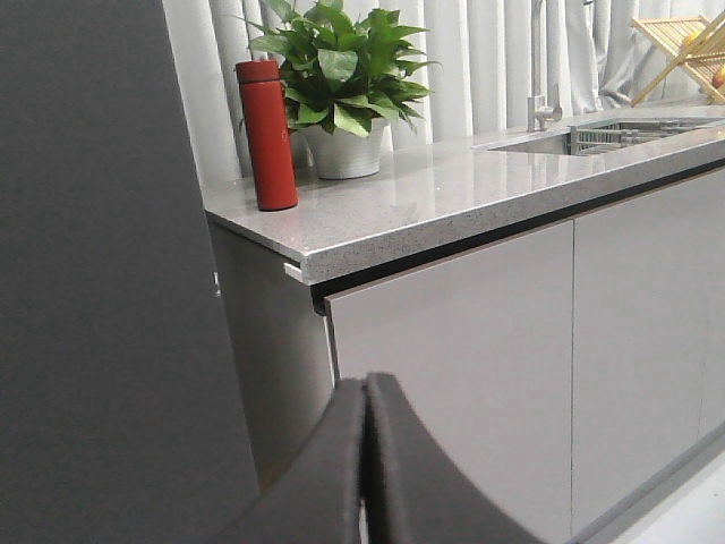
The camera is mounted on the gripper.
[INFO] door pixel: (x=103, y=285)
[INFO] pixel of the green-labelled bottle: Green-labelled bottle not found
[INFO] straight-line distance the potted plant at (x=341, y=79) to point (x=219, y=107): 38.4 cm
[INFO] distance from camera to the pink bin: Not in the image
